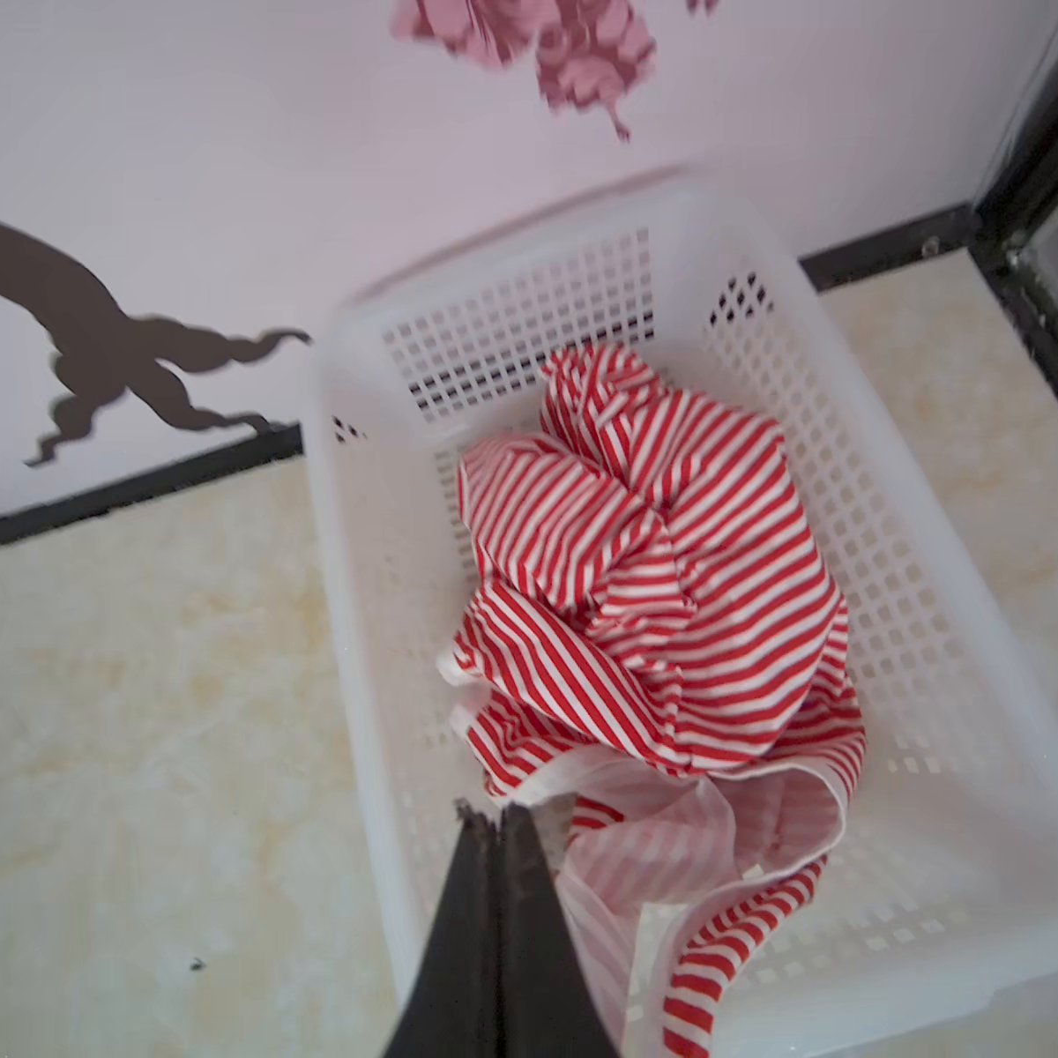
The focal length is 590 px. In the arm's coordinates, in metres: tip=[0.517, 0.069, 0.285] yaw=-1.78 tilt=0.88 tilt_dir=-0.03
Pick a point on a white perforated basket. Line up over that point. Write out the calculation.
White perforated basket: at (971, 883)
Going straight down, the gripper lands at: (507, 851)
Gap right in the picture: about 0.144 m
Gap up in the picture: about -0.023 m
Picture right, in the arm's axes = (cos(yaw), sin(yaw)) = (cos(-1.78), sin(-1.78)) = (-0.208, -0.978)
Picture up, in the arm's axes = (-sin(yaw), cos(yaw)) = (0.978, -0.208)
Move = gap right * picture right + gap up * picture up = 0.144 * (-0.208, -0.978) + (-0.023) * (0.978, -0.208) = (-0.052, -0.136) m
Target = tip + move = (0.517, 0.069) + (-0.052, -0.136) = (0.465, -0.067) m
Distance to move = sqrt((-0.052)^2 + (-0.136)^2) = 0.146 m
Lined up before moving (within 0.02 m)? 0.146 >= 0.02, so no
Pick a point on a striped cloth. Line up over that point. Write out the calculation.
Striped cloth: at (653, 637)
Going straight down, the gripper lands at: (507, 851)
Gap right in the picture: about 0.032 m
Gap up in the picture: about 0.073 m
Picture right, in the arm's axes = (cos(yaw), sin(yaw)) = (cos(-1.78), sin(-1.78)) = (-0.208, -0.978)
Picture up, in the arm's axes = (-sin(yaw), cos(yaw)) = (0.978, -0.208)
Move = gap right * picture right + gap up * picture up = 0.032 * (-0.208, -0.978) + 0.073 * (0.978, -0.208) = (0.065, -0.046) m
Target = tip + move = (0.517, 0.069) + (0.065, -0.046) = (0.582, 0.023) m
Distance to move = sqrt(0.065^2 + (-0.046)^2) = 0.080 m
Lined up before moving (within 0.02 m)? 0.080 >= 0.02, so no
